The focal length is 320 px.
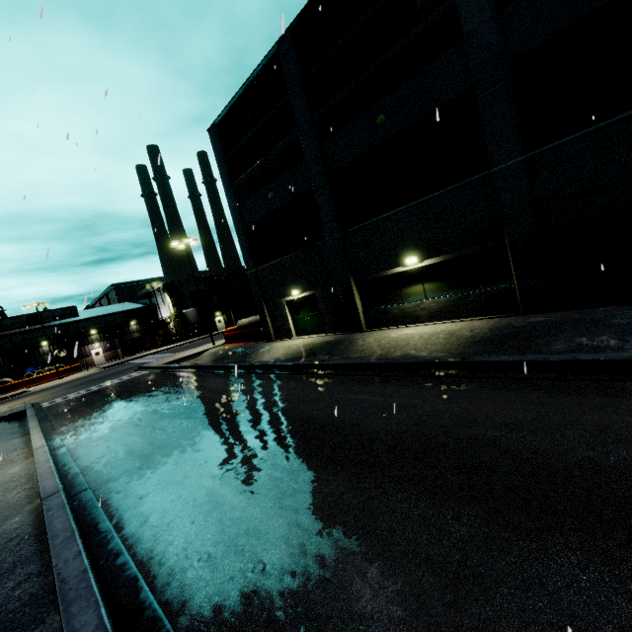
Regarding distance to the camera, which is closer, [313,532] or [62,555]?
[313,532]

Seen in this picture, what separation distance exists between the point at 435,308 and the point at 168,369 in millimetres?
18196

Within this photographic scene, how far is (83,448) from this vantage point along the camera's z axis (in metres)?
9.45

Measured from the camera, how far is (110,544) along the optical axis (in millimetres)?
4473

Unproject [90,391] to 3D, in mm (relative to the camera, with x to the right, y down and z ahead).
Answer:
(-15743, 5271, 22047)

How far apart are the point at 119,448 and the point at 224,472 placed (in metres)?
4.66

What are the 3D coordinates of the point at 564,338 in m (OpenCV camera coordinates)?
(6.40, 0.57, 8.14)

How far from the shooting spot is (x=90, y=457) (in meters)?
8.52

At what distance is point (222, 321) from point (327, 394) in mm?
51365

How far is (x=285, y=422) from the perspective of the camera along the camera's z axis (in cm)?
743

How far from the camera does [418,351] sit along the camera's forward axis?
11.2 m

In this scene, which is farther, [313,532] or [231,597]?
[313,532]

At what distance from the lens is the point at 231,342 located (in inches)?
1047

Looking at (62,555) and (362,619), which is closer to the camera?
(362,619)

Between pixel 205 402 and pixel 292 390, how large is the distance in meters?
3.47

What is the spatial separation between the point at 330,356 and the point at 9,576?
428 inches

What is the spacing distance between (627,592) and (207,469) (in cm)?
585

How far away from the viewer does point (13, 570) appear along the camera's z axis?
16.1ft

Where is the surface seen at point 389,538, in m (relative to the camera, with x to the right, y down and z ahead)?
(0.80, 2.42, 3.43)

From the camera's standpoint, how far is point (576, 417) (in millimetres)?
4711

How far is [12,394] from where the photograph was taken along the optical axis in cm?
3412

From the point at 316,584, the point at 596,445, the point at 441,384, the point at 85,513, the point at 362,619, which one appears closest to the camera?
the point at 362,619

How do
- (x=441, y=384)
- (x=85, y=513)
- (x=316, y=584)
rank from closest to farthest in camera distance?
(x=316, y=584) → (x=85, y=513) → (x=441, y=384)
